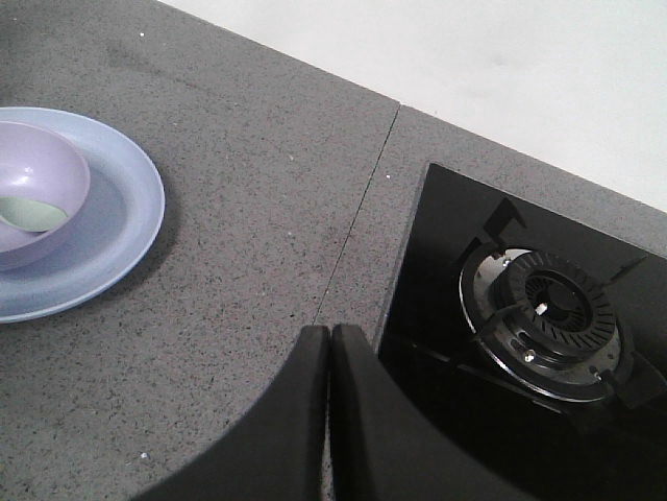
What's the distance to the spot at column 482, row 15 from the camera position? Give it in inches. 23.5 inches
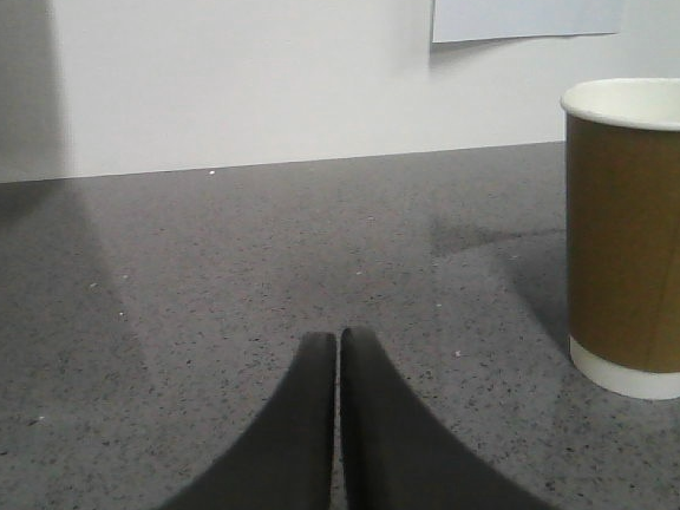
What's the distance to the spot at column 117, row 351 from the camera position? Give it in inches. 12.5 inches
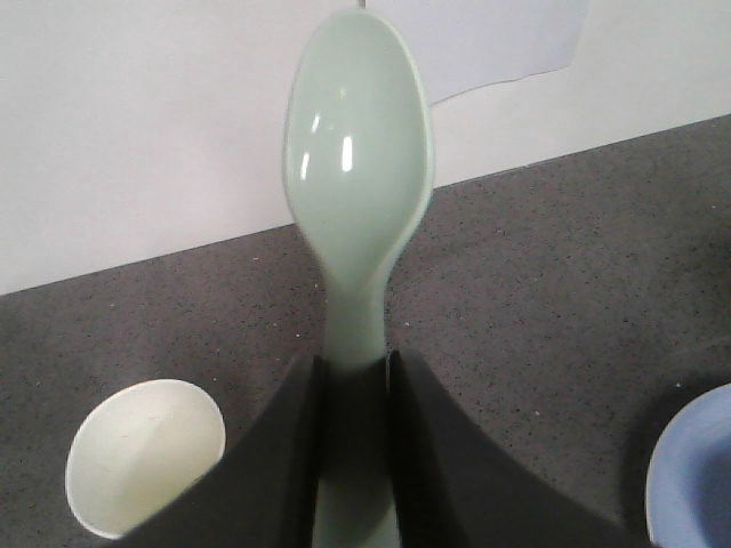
What's the distance to the spot at column 416, row 142 from the camera position? Give it in inches. 5.1 inches
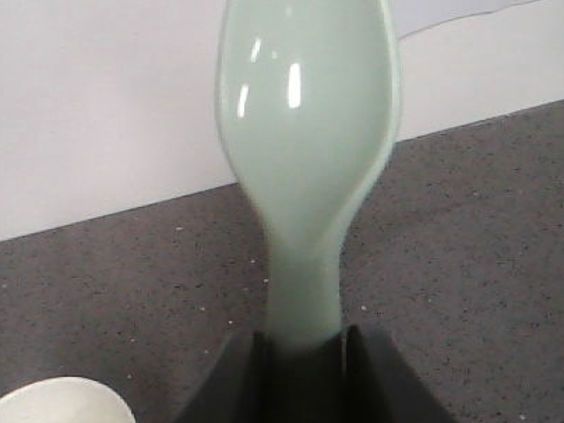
What's the distance to the spot at column 367, row 406 from the camera position? Give it in inches. 3.7 inches
